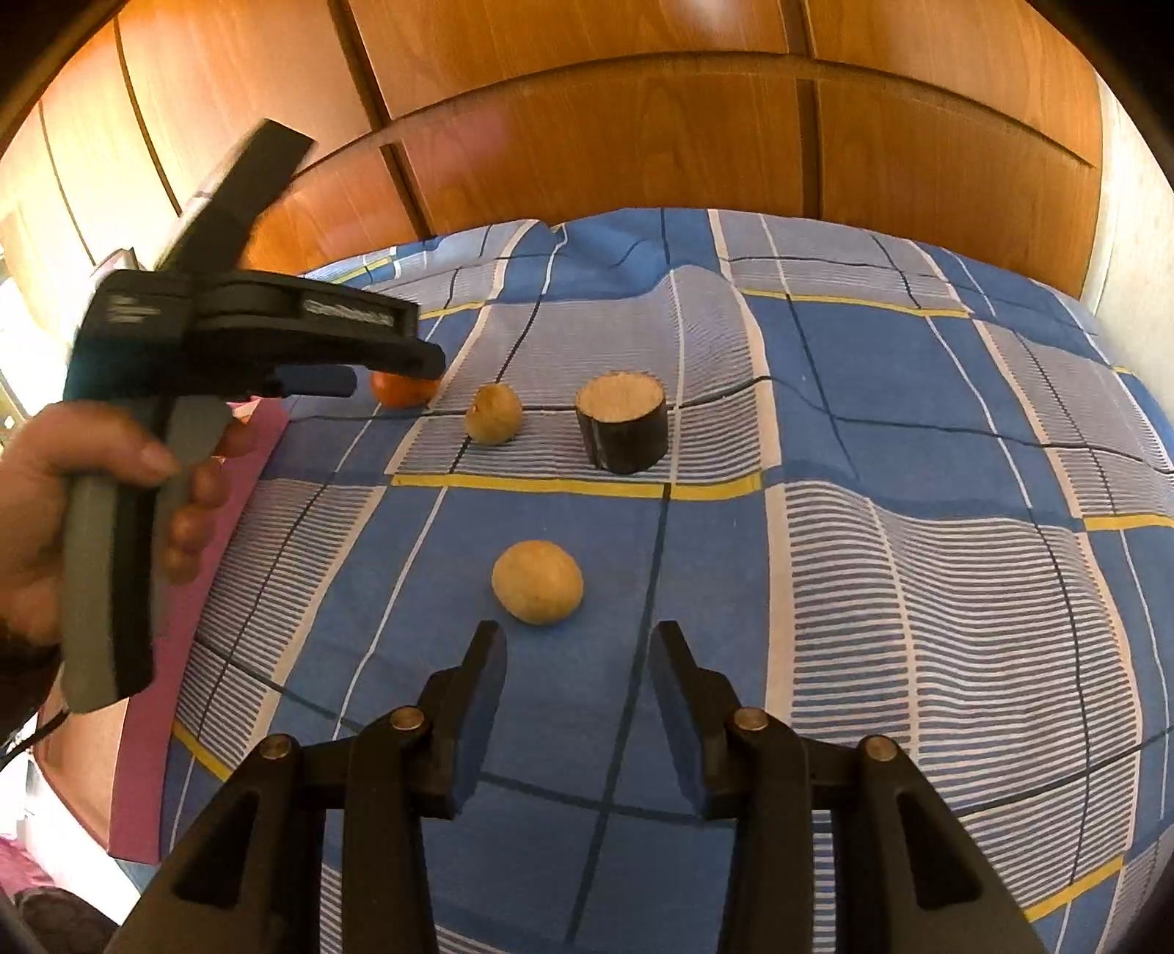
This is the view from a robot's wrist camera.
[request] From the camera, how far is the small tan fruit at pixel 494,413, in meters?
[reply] It's 0.189 m away.
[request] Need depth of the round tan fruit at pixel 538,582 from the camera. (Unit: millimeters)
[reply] Estimated at 130 mm.
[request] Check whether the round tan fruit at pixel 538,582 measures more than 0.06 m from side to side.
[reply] no
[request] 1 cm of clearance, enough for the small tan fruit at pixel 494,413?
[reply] no
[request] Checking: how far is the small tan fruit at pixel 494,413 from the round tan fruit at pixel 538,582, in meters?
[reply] roughly 0.089 m
